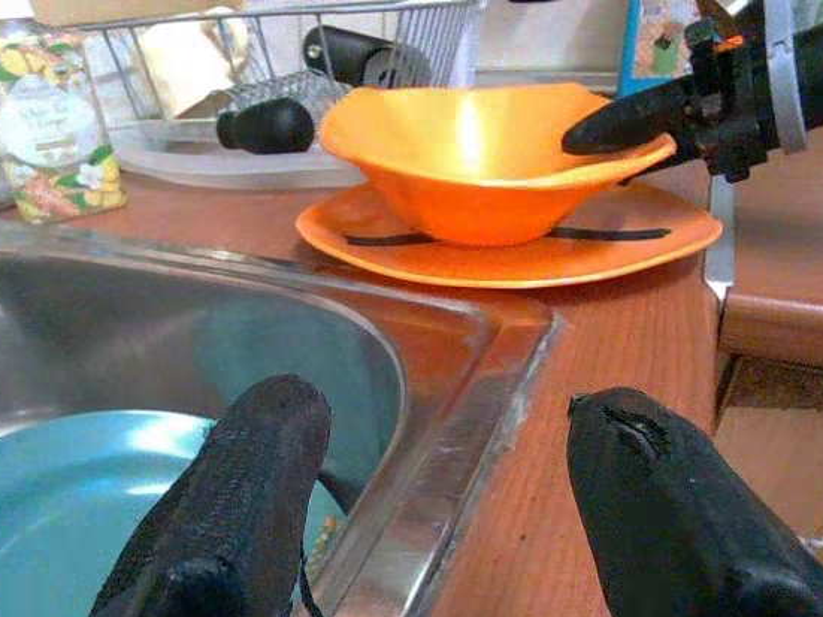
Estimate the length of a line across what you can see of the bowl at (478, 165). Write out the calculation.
True size ≈ 15.0 cm
Edge pixels: (361, 168), (658, 162)
Size in the image = sqrt((658 - 361)^2 + (168 - 162)^2) = 297 px
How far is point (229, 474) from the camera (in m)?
0.071
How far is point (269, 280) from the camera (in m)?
0.328
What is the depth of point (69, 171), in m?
0.435
